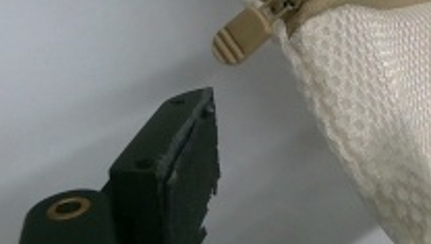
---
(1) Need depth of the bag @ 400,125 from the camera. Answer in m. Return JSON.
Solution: {"estimate_m": 0.118}
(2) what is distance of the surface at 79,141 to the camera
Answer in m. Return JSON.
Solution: {"estimate_m": 0.158}
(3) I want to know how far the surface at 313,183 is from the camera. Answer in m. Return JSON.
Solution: {"estimate_m": 0.160}
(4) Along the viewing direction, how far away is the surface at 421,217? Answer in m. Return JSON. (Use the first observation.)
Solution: {"estimate_m": 0.109}
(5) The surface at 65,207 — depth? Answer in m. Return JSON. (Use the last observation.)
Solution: {"estimate_m": 0.073}
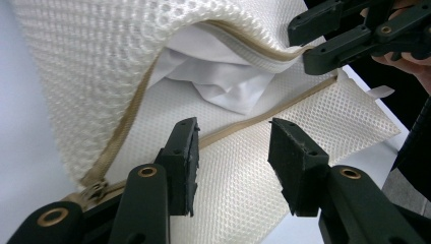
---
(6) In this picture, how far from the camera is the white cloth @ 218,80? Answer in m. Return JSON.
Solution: {"estimate_m": 0.179}
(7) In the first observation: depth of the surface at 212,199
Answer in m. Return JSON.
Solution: {"estimate_m": 0.152}
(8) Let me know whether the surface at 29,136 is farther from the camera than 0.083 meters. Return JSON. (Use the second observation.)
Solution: {"estimate": true}
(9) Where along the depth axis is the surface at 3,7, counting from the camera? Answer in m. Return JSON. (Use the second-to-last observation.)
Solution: {"estimate_m": 0.175}
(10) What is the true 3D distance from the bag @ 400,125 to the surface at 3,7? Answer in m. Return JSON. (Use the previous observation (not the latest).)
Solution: {"estimate_m": 0.144}
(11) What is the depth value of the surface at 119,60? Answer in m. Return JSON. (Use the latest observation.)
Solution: {"estimate_m": 0.074}
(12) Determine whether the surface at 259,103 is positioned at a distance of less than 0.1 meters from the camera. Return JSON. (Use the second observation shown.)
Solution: {"estimate": false}
